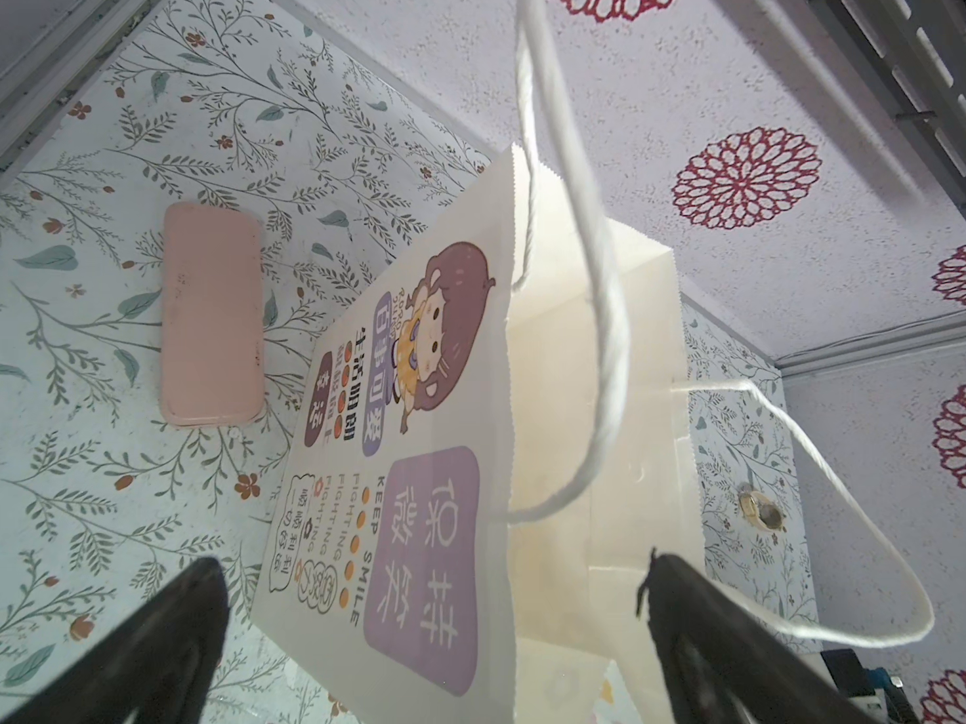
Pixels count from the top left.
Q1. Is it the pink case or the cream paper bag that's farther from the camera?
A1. the pink case

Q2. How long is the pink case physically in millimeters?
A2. 162 mm

